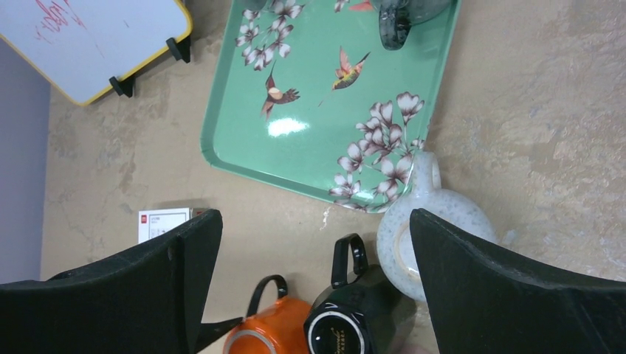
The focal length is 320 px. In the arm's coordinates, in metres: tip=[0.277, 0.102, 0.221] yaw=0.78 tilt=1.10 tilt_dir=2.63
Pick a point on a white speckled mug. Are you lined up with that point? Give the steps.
White speckled mug: at (440, 200)
Spot straight below the gripper: (392, 219)
Offset right in the picture ≈ 0.037 m
Offset up in the picture ≈ 0.014 m
Picture right, in the arm's axes = (cos(yaw), sin(yaw)) = (cos(0.78), sin(0.78)) = (0.711, 0.703)
Picture up, in the arm's axes = (-sin(yaw), cos(yaw)) = (-0.703, 0.711)
Move = offset right × picture right + offset up × picture up = 0.037 × (0.711, 0.703) + 0.014 × (-0.703, 0.711) = (0.016, 0.036) m
Target = tip + move = (0.277, 0.102) + (0.016, 0.036) = (0.293, 0.138) m
Length of the move = √(0.016² + 0.036²) = 0.039 m
Lined up (within 0.02 m)? 0.039 ≥ 0.02, so no
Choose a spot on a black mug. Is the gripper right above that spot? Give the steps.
Black mug: at (359, 322)
Spot straight below the gripper: (392, 219)
Offset right in the picture ≈ -0.019 m
Offset up in the picture ≈ -0.077 m
Picture right, in the arm's axes = (cos(yaw), sin(yaw)) = (cos(0.78), sin(0.78)) = (0.711, 0.703)
Picture up, in the arm's axes = (-sin(yaw), cos(yaw)) = (-0.703, 0.711)
Move = offset right × picture right + offset up × picture up = -0.019 × (0.711, 0.703) + (-0.077) × (-0.703, 0.711) = (0.041, -0.068) m
Target = tip + move = (0.277, 0.102) + (0.041, -0.068) = (0.318, 0.034) m
Length of the move = √(0.041² + (-0.068)²) = 0.079 m
Lined up (within 0.02 m)? 0.079 ≥ 0.02, so no
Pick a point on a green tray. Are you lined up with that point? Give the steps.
Green tray: at (329, 150)
Spot straight below the gripper: (392, 219)
Offset right in the picture ≈ -0.092 m
Offset up in the picture ≈ 0.082 m
Picture right, in the arm's axes = (cos(yaw), sin(yaw)) = (cos(0.78), sin(0.78)) = (0.711, 0.703)
Picture up, in the arm's axes = (-sin(yaw), cos(yaw)) = (-0.703, 0.711)
Move = offset right × picture right + offset up × picture up = -0.092 × (0.711, 0.703) + 0.082 × (-0.703, 0.711) = (-0.123, -0.006) m
Target = tip + move = (0.277, 0.102) + (-0.123, -0.006) = (0.154, 0.096) m
Length of the move = √((-0.123)² + (-0.006)²) = 0.123 m
Lined up (within 0.02 m)? 0.123 ≥ 0.02, so no
